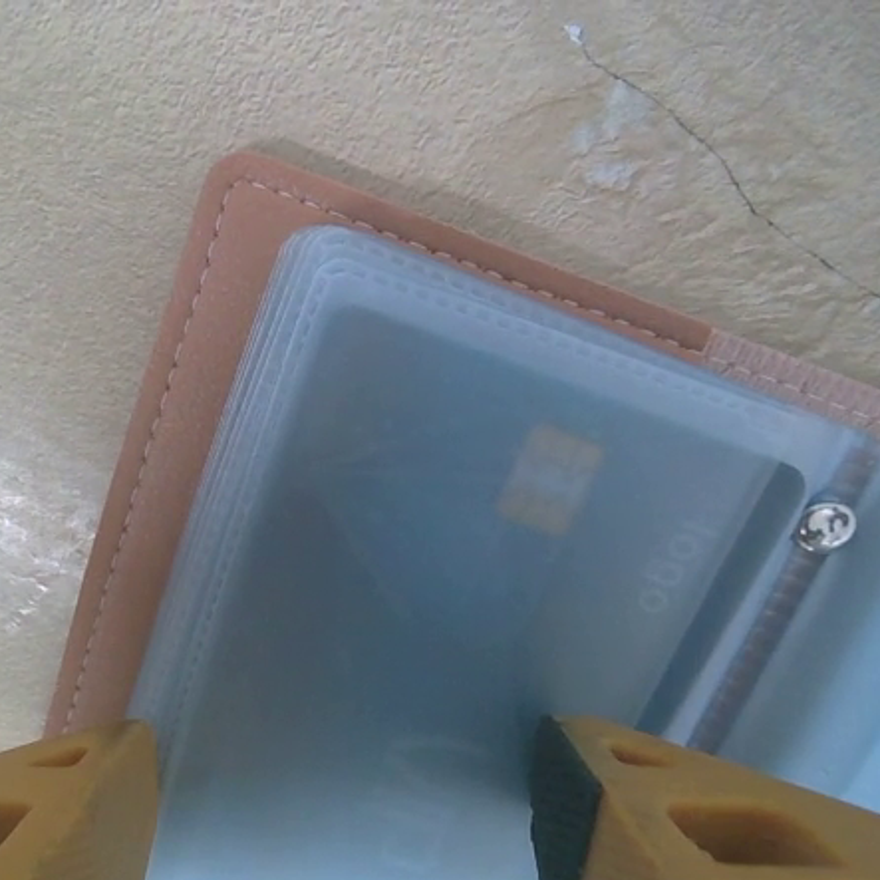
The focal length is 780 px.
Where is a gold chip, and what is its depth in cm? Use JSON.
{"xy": [557, 477], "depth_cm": 9.4}
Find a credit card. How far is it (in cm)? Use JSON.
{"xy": [507, 537], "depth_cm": 9.6}
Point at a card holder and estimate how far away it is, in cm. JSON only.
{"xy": [179, 416], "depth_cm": 9.6}
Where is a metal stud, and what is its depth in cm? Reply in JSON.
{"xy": [827, 525], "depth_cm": 9.4}
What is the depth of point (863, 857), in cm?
6.2
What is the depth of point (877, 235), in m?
0.087
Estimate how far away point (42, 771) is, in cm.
7.6
